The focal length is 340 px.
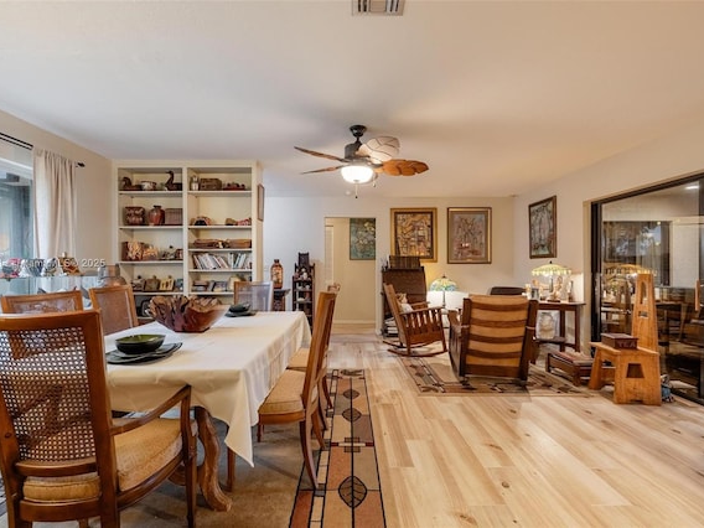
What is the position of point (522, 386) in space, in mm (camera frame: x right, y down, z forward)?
(1638, 1175, 3330)

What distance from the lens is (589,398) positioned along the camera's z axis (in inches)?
120

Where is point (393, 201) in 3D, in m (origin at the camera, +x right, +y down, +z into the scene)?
(0.73, -1.11, 6.05)

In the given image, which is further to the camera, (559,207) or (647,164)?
(559,207)

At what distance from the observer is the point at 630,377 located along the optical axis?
9.75ft

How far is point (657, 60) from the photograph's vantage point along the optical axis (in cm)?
204

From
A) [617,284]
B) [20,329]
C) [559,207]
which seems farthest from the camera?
[559,207]

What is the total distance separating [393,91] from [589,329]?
3985 mm

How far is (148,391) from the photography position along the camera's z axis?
1.33m

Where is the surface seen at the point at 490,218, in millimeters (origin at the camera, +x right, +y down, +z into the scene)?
(2464, -810, 6165)

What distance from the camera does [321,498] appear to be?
1712mm

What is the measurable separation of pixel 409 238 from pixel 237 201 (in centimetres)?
301

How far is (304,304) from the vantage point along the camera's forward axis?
5501 millimetres

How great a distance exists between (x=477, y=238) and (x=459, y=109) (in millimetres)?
3838

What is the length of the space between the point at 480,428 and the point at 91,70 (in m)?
3.49

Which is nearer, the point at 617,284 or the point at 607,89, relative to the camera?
the point at 607,89

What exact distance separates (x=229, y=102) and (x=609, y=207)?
4360mm

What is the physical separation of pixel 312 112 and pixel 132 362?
212 cm

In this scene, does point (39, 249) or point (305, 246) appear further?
point (305, 246)

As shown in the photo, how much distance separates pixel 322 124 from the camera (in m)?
2.90

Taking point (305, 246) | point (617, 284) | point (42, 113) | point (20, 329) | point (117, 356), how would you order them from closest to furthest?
1. point (20, 329)
2. point (117, 356)
3. point (42, 113)
4. point (617, 284)
5. point (305, 246)

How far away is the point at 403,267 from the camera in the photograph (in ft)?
19.0

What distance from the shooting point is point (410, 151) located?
3688 millimetres
